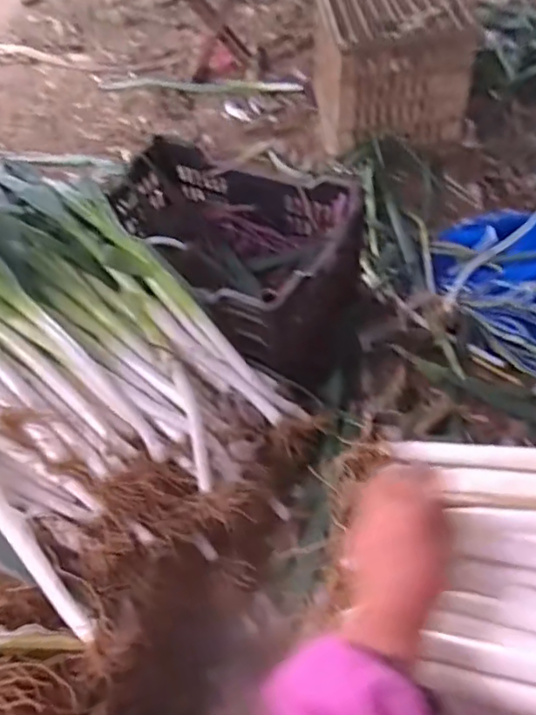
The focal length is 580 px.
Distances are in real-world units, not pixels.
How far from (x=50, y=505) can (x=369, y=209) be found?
39.33 inches

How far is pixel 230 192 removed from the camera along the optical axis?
1.18 metres

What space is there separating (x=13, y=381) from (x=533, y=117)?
1520 mm

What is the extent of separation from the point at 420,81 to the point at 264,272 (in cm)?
66.4

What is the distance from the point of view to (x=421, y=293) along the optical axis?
47.11 inches

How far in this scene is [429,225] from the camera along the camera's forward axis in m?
1.35

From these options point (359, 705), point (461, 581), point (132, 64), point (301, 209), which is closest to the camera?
point (359, 705)

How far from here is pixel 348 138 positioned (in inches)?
59.60

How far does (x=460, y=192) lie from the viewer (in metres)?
1.45

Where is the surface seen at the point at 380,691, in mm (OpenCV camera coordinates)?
(68, 202, 344)

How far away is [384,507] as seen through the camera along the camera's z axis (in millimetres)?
456

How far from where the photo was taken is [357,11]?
1437 mm

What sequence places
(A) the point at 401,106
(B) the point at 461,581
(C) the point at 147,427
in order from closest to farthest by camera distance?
(B) the point at 461,581
(C) the point at 147,427
(A) the point at 401,106

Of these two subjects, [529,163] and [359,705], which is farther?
[529,163]

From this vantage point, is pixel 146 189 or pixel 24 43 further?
pixel 24 43

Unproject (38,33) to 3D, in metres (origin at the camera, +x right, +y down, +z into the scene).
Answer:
(-0.862, -1.215, 2.205)

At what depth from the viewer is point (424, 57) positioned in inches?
54.41

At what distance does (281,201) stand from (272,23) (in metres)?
1.37

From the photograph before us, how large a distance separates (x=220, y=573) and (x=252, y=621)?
81mm

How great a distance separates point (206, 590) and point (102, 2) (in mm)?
2352

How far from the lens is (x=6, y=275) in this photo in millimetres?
873

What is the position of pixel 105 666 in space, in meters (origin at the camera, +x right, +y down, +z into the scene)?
(-0.178, 0.337, 0.618)

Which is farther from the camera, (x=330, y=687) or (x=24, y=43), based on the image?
(x=24, y=43)
